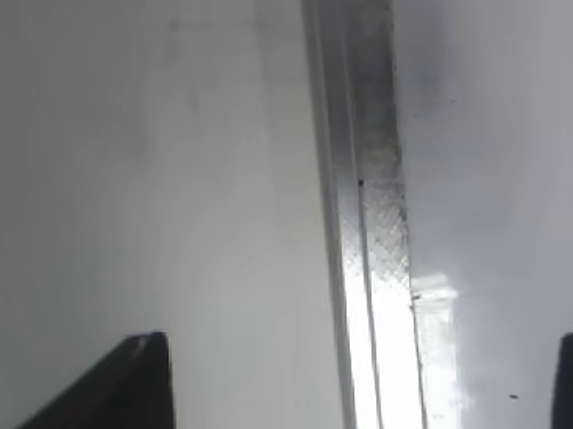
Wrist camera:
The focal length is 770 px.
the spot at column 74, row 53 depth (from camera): 178 mm
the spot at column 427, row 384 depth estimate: 186 mm
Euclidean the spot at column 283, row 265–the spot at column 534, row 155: 65 mm
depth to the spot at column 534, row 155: 174 mm
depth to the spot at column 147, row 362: 108 mm
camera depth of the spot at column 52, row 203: 185 mm
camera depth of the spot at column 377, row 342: 185 mm
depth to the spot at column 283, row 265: 186 mm
